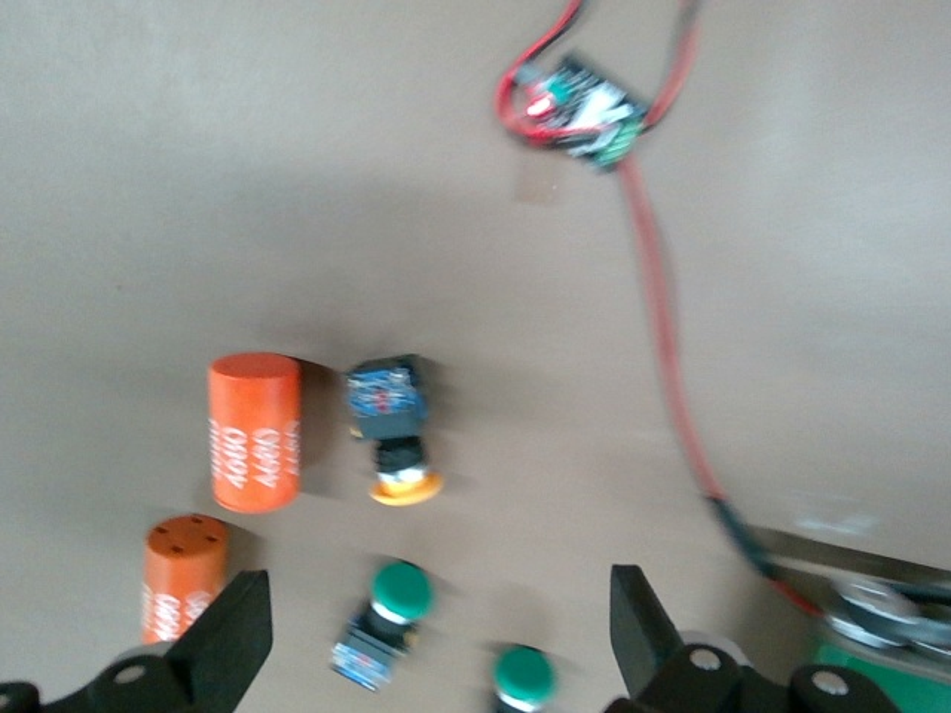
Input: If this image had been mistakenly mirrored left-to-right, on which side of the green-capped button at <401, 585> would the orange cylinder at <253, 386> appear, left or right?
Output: Right
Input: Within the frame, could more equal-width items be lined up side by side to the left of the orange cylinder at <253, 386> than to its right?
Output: No
